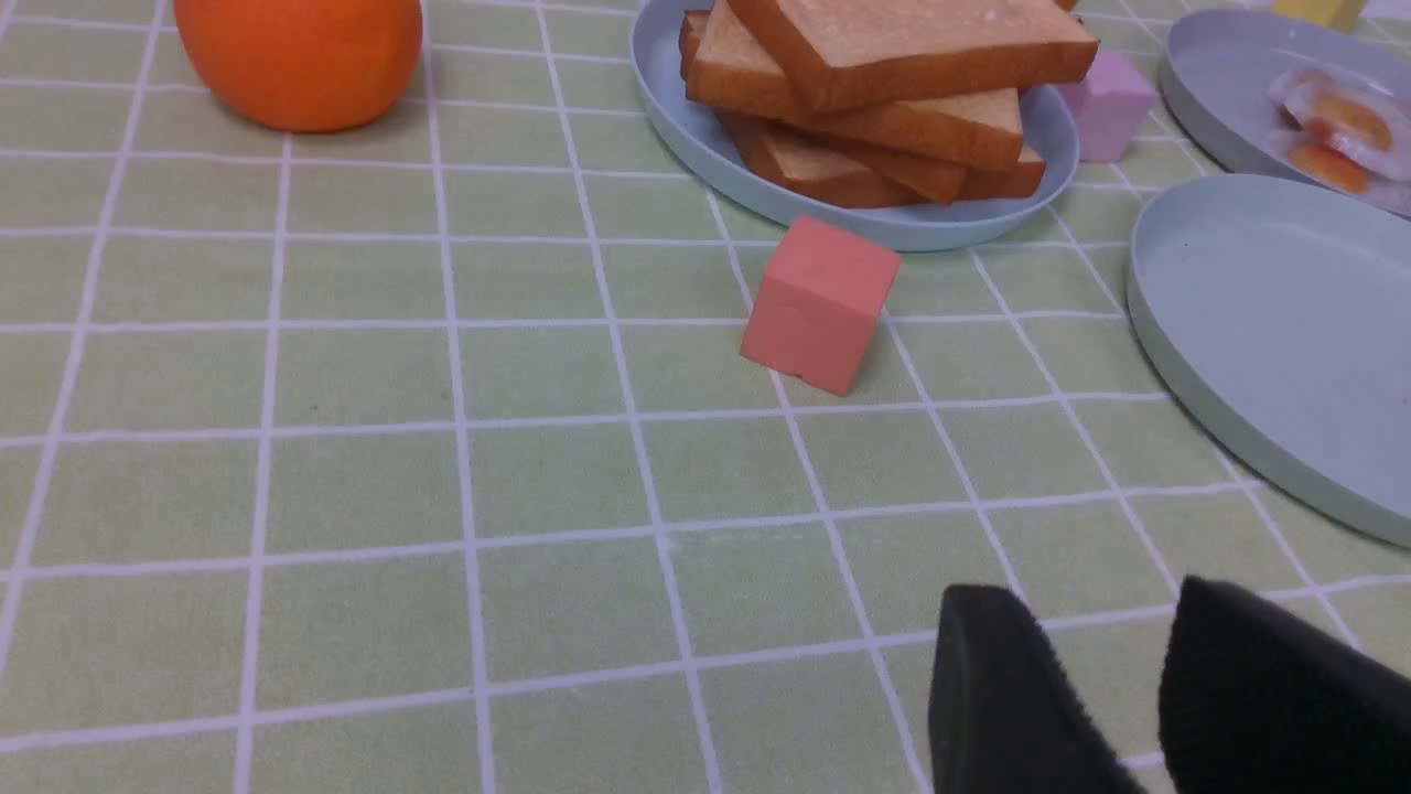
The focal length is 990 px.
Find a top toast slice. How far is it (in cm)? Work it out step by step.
Location: (914, 39)
Opposite edges: (769, 56), (1092, 56)
Apparent size = 1092 − 769 = 323 px
Real size ≈ 11.7 cm
Distance = focal length × real size ÷ apparent size = 990 × 11.7 ÷ 323 = 35.9 cm
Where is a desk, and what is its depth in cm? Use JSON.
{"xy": [440, 496], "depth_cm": 24.8}
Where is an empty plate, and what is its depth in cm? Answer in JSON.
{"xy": [1269, 319], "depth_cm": 37.5}
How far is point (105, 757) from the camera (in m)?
0.192
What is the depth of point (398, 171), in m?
0.331
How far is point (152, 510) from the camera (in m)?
0.230
